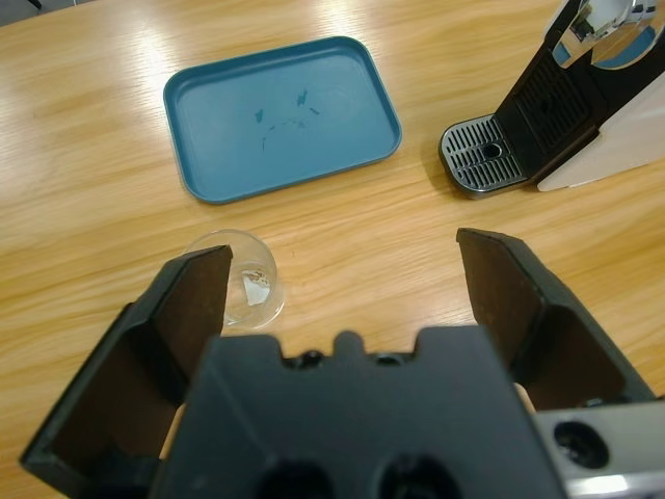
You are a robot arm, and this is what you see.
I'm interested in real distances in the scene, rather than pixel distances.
Query: Between the spot at column 273, row 35 and the spot at column 17, row 178, how far is it? Roughly is fine.
Result: 13 inches
Query: What's the camera depth reading for the spot at column 543, row 49? Roughly is fine.
Result: 10 inches
Query: please estimate depth for the spot at column 91, row 164
Roughly is fine.
Result: 13 inches
Query: Any idea how far the spot at column 91, row 164 is from the spot at column 333, row 190? Roughly is fine.
Result: 10 inches
Query: Find the real distance, not the image one, between the spot at column 543, row 49 and the spot at column 444, row 30. Roughly is fine.
Result: 7 inches
Query: Which lies at the greater depth: the spot at column 333, row 190 or the spot at column 444, row 30?
Result: the spot at column 444, row 30
Query: From the camera, how far is the spot at column 268, row 208? Roughly is fine.
Result: 13 inches
